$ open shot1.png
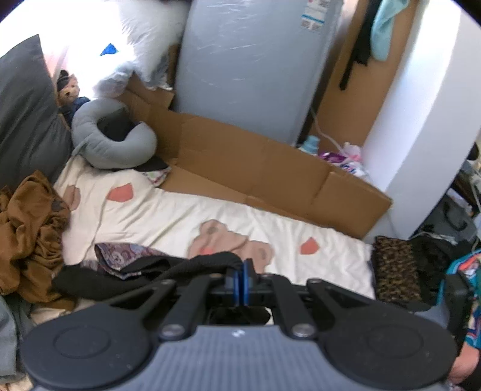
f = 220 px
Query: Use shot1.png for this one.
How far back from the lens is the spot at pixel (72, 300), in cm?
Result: About 34.5 cm from the camera.
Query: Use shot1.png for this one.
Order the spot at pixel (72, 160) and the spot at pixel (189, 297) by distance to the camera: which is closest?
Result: The spot at pixel (189, 297), I think.
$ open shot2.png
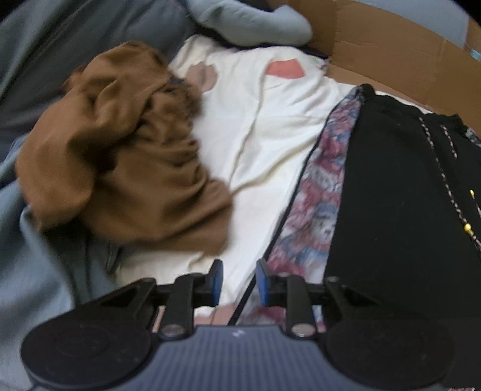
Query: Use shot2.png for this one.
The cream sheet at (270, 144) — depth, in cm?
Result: Looks like 29.7 cm.
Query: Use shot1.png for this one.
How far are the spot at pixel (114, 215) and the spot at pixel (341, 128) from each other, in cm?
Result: About 90.2 cm apart.
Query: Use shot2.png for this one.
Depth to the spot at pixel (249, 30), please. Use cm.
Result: About 33.0 cm.
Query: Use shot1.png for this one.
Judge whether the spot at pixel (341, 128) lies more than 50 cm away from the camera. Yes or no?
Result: yes
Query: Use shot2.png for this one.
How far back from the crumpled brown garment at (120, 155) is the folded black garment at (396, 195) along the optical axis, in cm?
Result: My estimate is 3.8 cm.
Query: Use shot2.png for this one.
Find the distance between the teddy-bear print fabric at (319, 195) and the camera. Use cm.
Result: I'd say 21.7 cm.
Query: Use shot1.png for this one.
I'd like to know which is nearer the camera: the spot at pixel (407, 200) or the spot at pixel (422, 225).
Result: It's the spot at pixel (407, 200).
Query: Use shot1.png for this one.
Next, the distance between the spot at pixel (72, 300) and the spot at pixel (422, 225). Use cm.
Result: Estimated: 127.0 cm.
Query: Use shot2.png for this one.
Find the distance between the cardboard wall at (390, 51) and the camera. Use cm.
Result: 35.8 cm from the camera.
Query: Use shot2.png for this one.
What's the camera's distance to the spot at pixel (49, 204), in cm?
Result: I'd say 12.4 cm.
